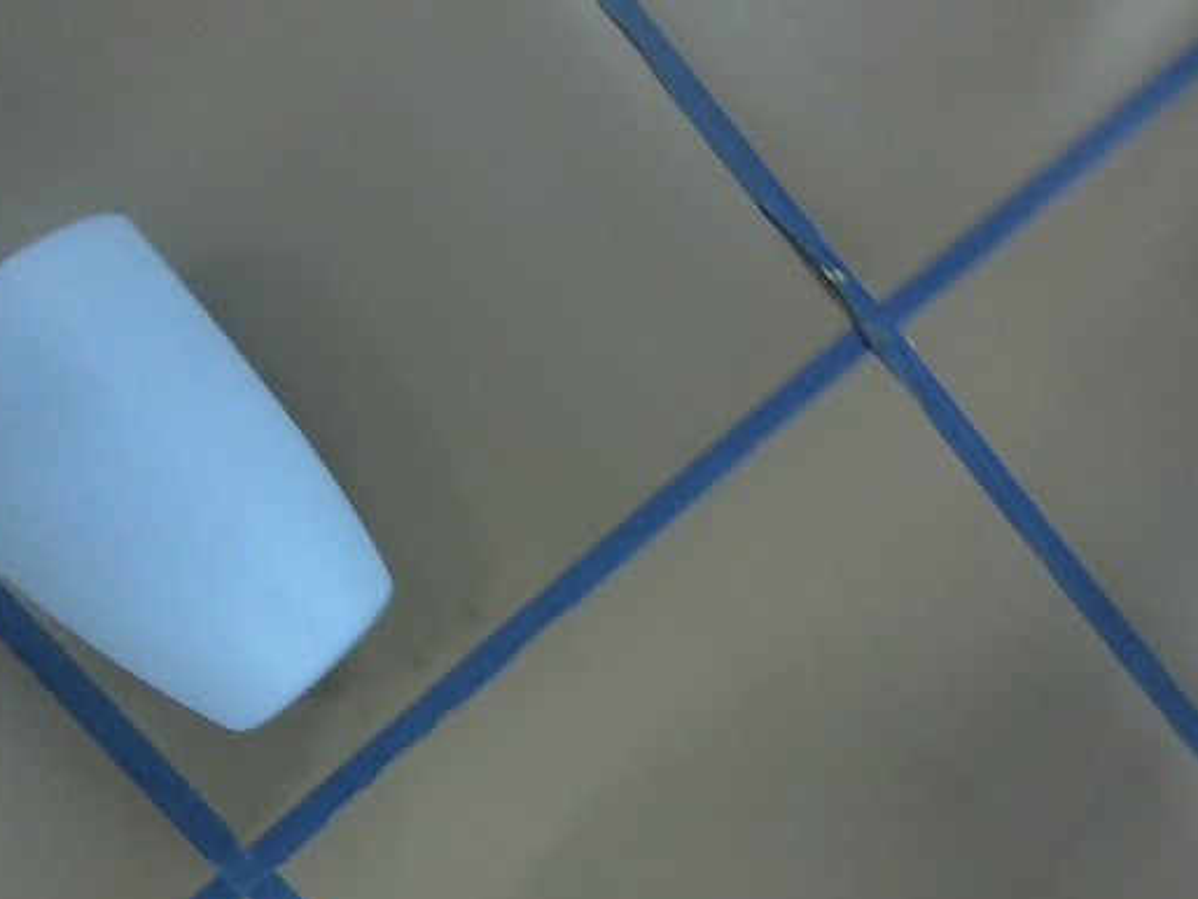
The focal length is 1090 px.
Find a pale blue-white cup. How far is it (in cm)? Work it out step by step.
Pixel: (75, 421)
Edges: (27, 594), (251, 370)
Size in pixels = sqrt((251 - 27)^2 + (594 - 370)^2) = 317 px
Physical size ≈ 7.1 cm
Depth = focal length * physical size / size in pixels = 1090 * 7.1 / 317 = 24.4 cm
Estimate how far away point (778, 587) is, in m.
0.323
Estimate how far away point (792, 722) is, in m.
0.324
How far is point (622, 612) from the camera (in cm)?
31.4
